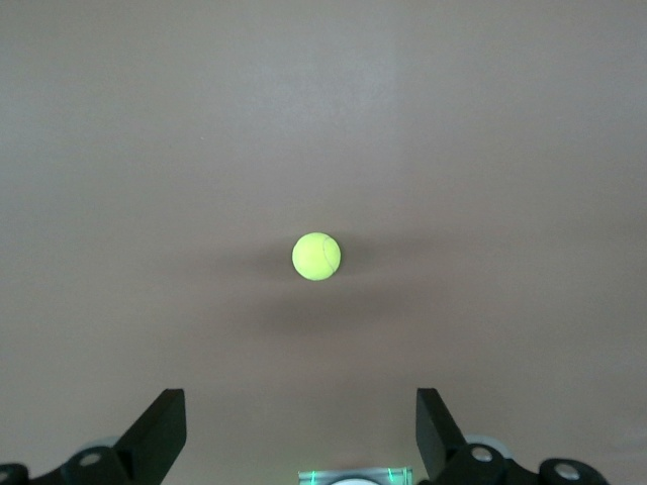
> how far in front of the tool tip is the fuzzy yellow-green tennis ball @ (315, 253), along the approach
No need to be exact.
0.38 m
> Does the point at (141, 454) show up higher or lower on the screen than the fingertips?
lower
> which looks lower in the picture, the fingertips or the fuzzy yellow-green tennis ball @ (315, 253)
the fingertips
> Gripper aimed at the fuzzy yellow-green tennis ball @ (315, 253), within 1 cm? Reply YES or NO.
NO
